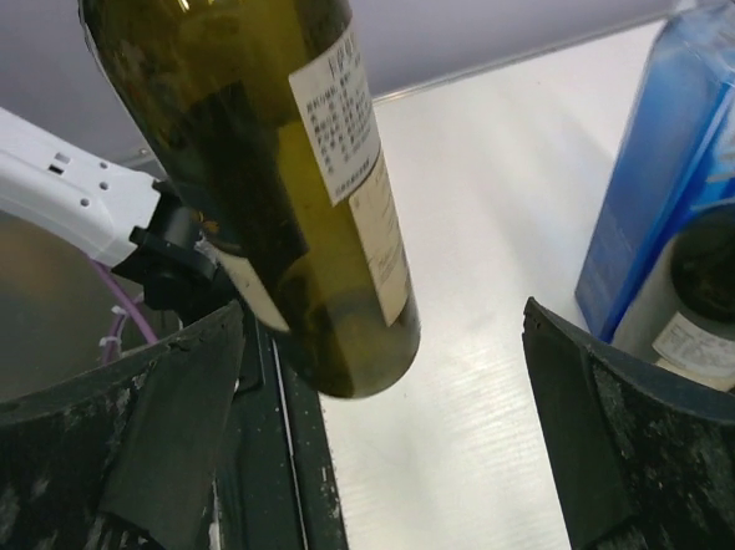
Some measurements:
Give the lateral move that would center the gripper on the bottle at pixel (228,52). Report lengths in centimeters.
3.5 left
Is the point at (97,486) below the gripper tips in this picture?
yes
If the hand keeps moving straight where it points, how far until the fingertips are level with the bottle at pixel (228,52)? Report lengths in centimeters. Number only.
3.0
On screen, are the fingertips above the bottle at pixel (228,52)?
no
